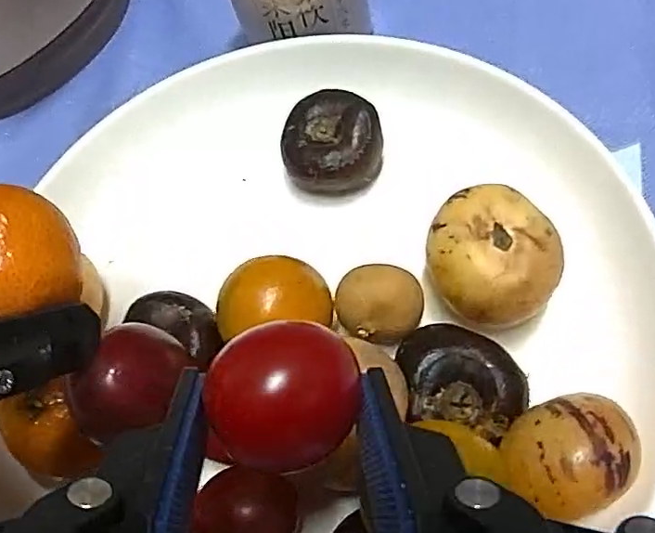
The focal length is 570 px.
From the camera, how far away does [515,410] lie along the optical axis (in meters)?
0.162

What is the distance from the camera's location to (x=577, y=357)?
0.595ft

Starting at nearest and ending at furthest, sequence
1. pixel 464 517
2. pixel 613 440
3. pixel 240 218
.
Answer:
pixel 464 517 → pixel 613 440 → pixel 240 218

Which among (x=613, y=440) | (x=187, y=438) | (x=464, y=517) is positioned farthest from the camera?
(x=613, y=440)

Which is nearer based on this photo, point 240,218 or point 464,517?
point 464,517

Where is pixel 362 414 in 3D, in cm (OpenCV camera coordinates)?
(0.7, 3.0, 11.3)

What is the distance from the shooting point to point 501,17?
0.271 metres

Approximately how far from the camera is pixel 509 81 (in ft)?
0.681

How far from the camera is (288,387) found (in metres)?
0.106

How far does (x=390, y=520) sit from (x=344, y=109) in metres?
0.169

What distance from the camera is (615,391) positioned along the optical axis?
0.167m

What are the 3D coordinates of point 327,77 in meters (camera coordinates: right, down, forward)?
(0.001, -0.082, 0.238)

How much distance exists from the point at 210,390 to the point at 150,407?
0.143 feet

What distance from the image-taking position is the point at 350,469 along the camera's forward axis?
0.513 ft

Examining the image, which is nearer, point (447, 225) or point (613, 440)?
point (613, 440)

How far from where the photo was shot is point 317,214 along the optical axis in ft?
0.749

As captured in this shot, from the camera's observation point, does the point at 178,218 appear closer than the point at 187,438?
No

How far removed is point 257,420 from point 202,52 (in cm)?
24.7

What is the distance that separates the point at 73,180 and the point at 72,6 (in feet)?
0.457

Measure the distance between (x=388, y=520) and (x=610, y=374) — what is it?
120 mm

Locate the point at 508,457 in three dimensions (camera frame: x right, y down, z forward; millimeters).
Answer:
(49, 50, 140)

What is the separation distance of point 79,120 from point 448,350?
0.239m

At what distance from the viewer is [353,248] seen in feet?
0.721
